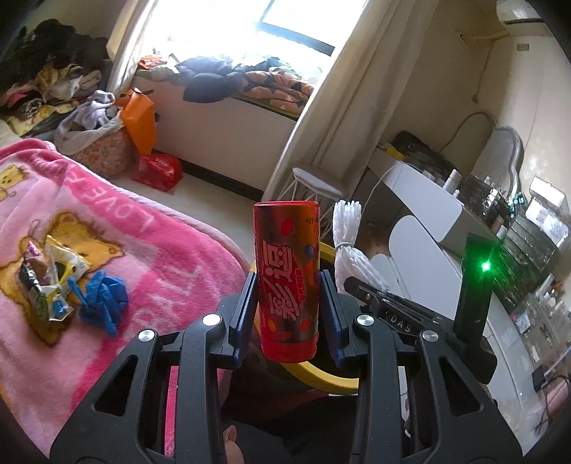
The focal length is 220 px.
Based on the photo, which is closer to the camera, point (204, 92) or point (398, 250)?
point (398, 250)

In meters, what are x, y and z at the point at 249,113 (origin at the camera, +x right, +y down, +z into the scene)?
(-0.228, -0.725, 1.258)

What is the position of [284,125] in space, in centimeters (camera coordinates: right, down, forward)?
(-0.5, -64.0, 128.5)

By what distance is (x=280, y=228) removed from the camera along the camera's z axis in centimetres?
10.1

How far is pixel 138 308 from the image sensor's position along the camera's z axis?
7.78 inches

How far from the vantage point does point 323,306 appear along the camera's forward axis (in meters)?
0.101

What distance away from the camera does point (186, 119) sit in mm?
1283

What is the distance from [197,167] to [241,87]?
658mm

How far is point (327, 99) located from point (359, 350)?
1234 mm

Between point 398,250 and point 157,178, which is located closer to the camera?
point 398,250

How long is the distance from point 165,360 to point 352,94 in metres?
1.365

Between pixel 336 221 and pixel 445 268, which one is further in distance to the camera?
pixel 445 268

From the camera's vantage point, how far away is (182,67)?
1155mm

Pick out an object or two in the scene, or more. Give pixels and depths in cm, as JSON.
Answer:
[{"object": "white desk", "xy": [421, 200], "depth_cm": 67.0}, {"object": "upright red snack tube", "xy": [286, 282], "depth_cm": 10.3}, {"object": "pink bear blanket", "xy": [150, 250], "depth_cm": 27.4}, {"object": "blue glove", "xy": [104, 296], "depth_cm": 16.0}]

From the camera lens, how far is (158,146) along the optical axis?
54.04 inches

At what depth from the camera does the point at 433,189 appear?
62.0cm

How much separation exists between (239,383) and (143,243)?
0.809 ft

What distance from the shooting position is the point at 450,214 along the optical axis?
511mm
